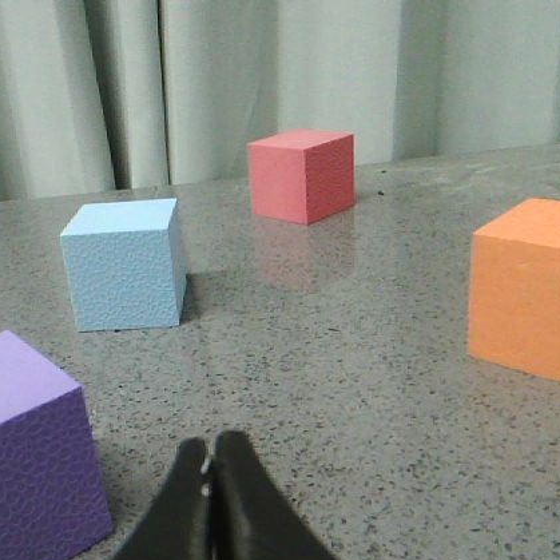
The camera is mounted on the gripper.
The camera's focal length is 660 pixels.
The forward distance from the fingertips along the gripper's pointing direction to the orange cube is 16 cm.
Measured left/right from the fingertips, the orange cube sits 14 cm to the right.
